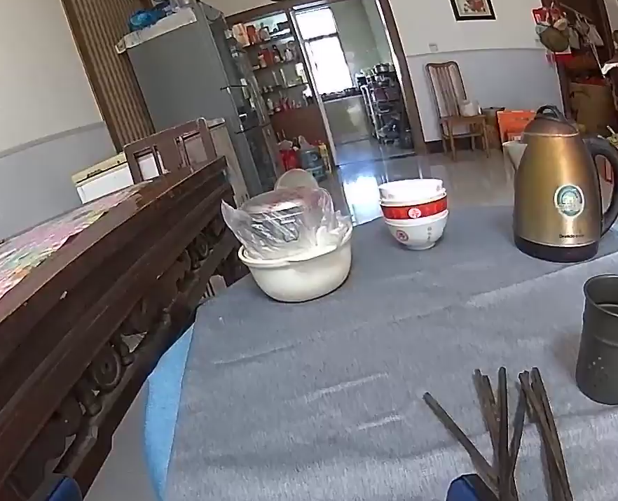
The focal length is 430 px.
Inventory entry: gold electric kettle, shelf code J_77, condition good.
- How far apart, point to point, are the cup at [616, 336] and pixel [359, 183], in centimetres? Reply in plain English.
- That's roughly 373.5cm.
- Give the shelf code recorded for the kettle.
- The shelf code recorded for the kettle is J_77.
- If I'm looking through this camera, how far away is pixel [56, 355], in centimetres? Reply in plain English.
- Roughly 39.5cm from the viewpoint.
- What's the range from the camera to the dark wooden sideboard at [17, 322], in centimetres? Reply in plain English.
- It's 34.9cm away.
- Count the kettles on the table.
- One kettle
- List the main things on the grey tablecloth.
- Basin with plastic bag, stacked bowls, kettle, dark cup, dark sticks
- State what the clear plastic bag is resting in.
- The clear plastic bag is resting in a white basin.
